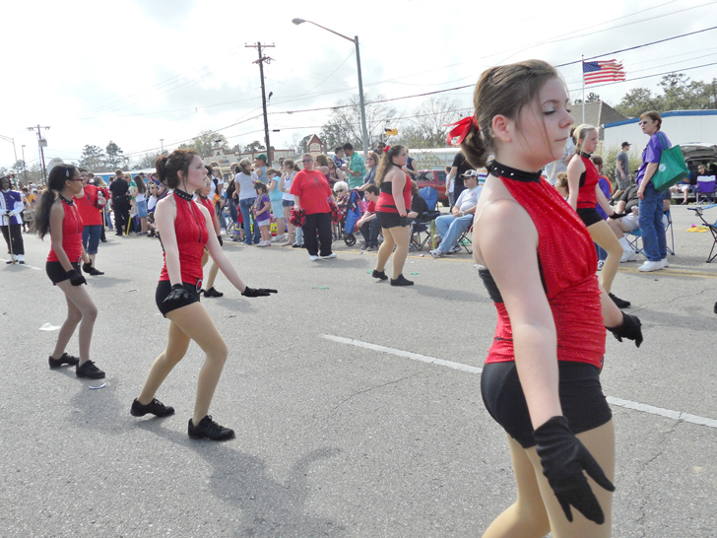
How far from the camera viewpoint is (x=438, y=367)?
200 inches

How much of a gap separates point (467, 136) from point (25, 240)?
23.5 meters

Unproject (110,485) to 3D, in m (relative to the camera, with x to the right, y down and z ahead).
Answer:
(-1.43, 1.25, 3.47)

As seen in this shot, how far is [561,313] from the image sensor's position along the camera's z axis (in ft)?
5.38

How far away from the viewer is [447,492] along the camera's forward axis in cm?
311

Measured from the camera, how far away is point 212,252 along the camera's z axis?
13.8 feet

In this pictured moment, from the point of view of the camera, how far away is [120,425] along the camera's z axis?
14.3 ft

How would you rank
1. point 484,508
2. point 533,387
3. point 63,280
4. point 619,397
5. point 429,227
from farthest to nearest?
point 429,227
point 63,280
point 619,397
point 484,508
point 533,387

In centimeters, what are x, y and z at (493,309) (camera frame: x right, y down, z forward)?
(155, 47, 689)

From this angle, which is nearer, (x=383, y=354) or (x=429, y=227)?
(x=383, y=354)

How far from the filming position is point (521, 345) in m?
1.45

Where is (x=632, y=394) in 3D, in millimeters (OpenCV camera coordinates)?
(1919, 878, 4227)

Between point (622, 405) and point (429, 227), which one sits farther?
point (429, 227)

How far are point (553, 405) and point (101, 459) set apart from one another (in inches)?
131

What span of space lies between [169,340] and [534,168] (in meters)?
3.17

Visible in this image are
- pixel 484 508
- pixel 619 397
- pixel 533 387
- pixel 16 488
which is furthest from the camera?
pixel 619 397

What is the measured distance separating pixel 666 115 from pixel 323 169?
2233 centimetres

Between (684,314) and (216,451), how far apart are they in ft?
16.1

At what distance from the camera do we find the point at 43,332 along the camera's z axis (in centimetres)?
751

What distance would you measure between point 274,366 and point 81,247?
92.2 inches

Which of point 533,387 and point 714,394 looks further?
point 714,394

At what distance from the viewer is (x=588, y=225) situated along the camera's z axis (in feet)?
18.6

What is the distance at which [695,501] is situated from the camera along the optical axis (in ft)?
9.40
